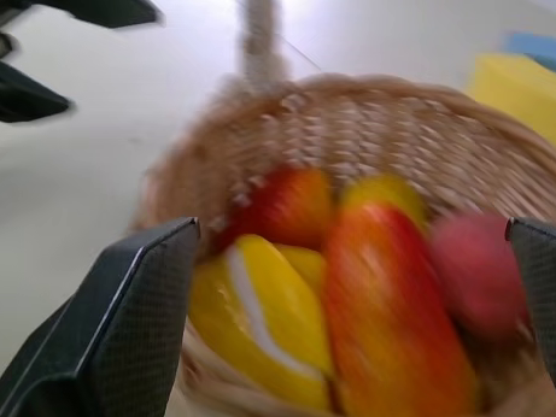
The spot at (323,95) has a depth from the camera of 0.250 meters.
Relative to the camera, the spot at (399,106) sits at a depth of 0.249 meters.
The distance from the camera to the spot at (129,326) is 0.067 meters.
The camera depth at the spot at (361,401) is 0.173 meters.
In this image, the depth of the spot at (267,123) is roughly 0.249 meters.
The 3D distance between the spot at (361,401) and the spot at (267,123) comes to 0.143 meters.
The spot at (539,153) is at a depth of 0.205 meters.
